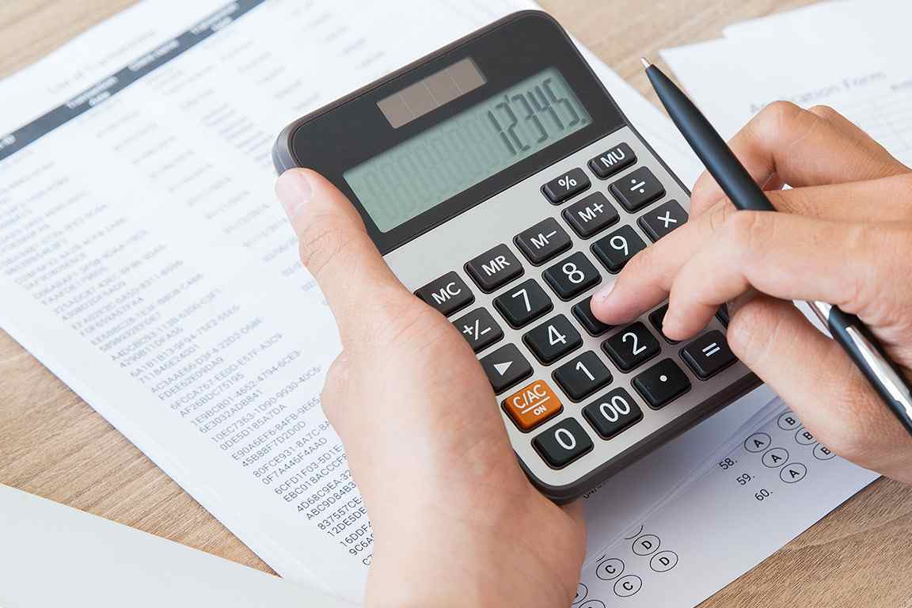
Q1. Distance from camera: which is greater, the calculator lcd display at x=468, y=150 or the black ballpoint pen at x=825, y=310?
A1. the calculator lcd display

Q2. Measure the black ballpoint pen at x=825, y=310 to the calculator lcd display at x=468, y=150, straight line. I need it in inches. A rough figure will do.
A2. 5 inches

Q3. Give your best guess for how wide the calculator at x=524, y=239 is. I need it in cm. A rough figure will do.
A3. 8 centimetres

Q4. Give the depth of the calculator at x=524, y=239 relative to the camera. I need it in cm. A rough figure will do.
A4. 47 centimetres

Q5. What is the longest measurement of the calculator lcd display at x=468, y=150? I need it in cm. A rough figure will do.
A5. 7 centimetres

